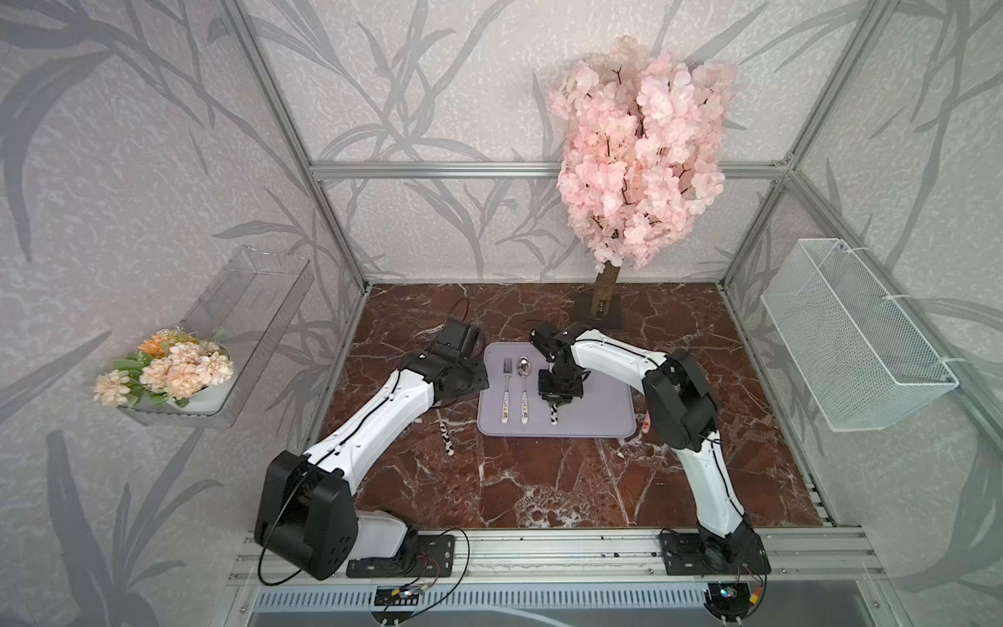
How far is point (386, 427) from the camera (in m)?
0.495
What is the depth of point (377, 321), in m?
1.141
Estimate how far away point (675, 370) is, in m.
0.611
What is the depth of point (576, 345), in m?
0.707
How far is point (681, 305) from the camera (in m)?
1.177
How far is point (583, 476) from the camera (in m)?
0.853
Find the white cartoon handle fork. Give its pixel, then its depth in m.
(508, 365), 1.029 m
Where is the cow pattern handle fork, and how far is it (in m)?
(449, 451), 0.874 m
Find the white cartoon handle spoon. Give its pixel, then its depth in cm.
(523, 363), 100.9 cm
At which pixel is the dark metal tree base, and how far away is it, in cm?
(582, 305), 117.3 cm
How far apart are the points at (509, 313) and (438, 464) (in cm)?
47.1
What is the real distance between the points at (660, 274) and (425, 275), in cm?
77.1
